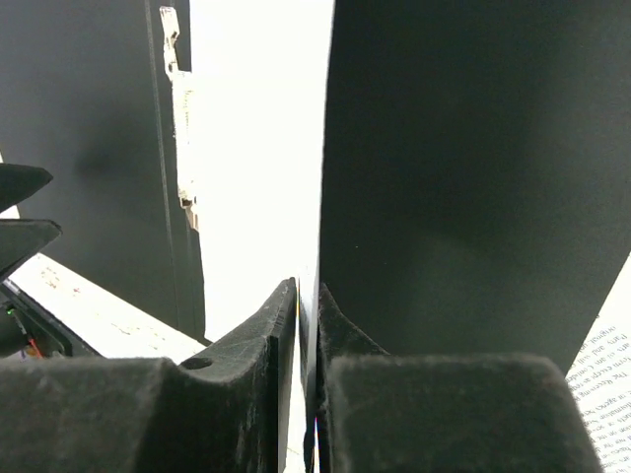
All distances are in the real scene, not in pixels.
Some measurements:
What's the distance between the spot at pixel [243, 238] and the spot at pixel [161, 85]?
approximately 10 centimetres

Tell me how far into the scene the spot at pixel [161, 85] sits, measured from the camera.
approximately 23 centimetres

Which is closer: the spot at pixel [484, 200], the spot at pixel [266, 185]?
the spot at pixel [484, 200]

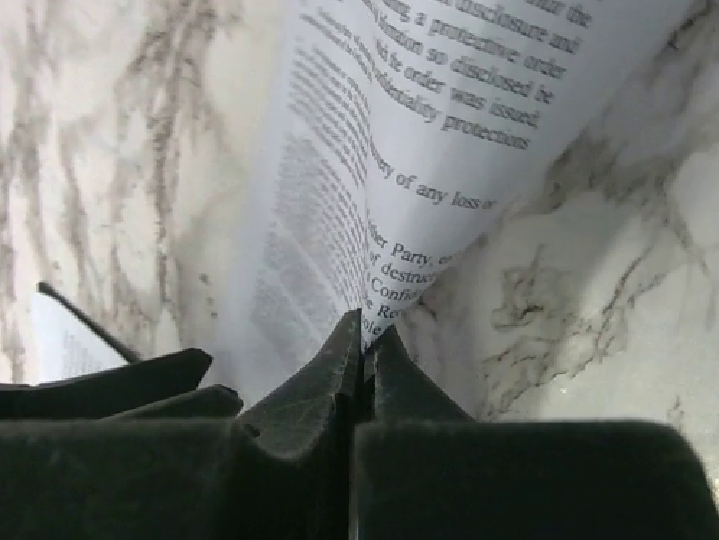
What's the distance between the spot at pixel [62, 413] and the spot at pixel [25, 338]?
approximately 25 centimetres

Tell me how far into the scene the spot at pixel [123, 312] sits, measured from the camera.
approximately 36 centimetres

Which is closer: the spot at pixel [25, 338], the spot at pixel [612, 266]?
the spot at pixel [612, 266]

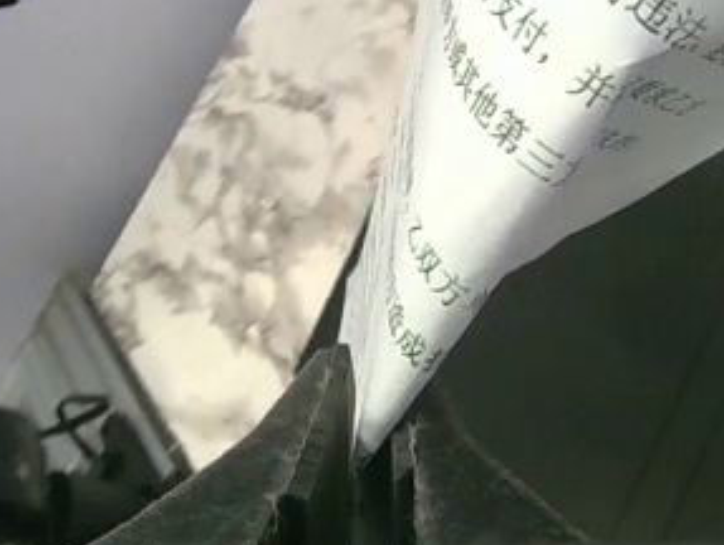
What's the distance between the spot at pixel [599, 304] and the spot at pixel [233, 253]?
approximately 31 centimetres

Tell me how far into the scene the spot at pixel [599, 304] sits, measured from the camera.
approximately 43 centimetres

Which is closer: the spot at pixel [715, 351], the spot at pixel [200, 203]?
the spot at pixel [715, 351]

